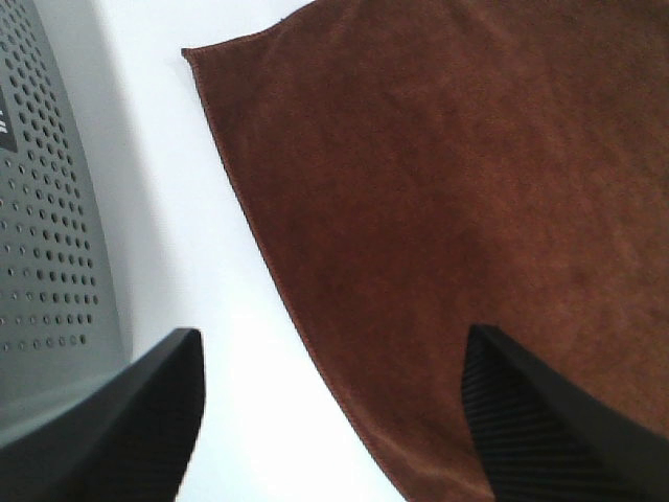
* **depth at the towel located at (450, 209):** 12.9 in.
* **lateral move to align with the towel located at (450, 209):** 3.1 in right.
